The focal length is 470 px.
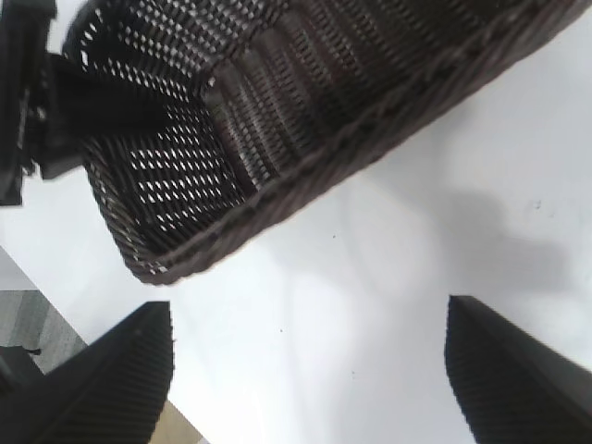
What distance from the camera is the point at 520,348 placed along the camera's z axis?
3.55 inches

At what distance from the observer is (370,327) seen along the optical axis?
0.935ft

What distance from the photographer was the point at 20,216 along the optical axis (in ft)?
1.647

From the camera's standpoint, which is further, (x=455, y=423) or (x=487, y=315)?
(x=455, y=423)

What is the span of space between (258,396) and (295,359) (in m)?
0.037

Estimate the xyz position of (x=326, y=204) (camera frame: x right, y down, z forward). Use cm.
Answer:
(1.9, -0.5, 31.8)

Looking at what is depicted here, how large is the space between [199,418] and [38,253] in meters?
0.255

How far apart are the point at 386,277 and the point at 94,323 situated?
26.6 centimetres

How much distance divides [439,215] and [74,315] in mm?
332

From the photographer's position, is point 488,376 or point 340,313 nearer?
point 488,376

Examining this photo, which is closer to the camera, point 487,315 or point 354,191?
point 487,315

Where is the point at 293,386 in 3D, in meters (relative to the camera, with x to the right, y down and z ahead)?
(-0.003, 0.111, 0.304)

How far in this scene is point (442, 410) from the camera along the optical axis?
25.3 cm

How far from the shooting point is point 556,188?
9.80 inches

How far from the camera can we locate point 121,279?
1.333 ft

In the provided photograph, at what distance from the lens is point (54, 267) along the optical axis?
1.497ft

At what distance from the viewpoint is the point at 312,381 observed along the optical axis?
29.7cm
